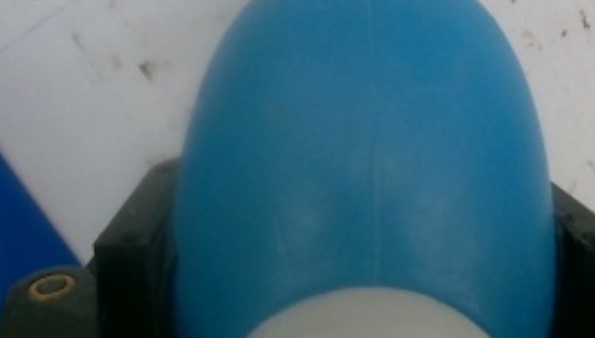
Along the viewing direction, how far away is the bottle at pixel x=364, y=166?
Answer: 0.071 m
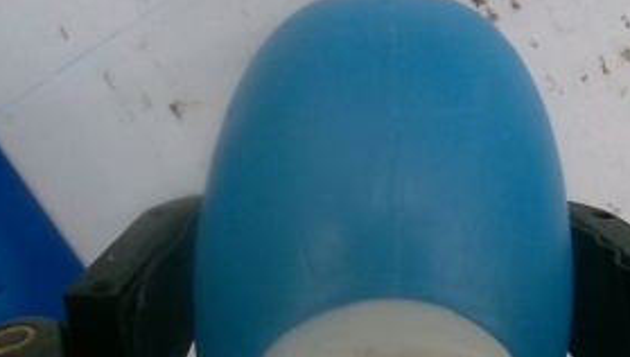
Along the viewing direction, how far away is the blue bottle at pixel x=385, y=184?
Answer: 0.072 m
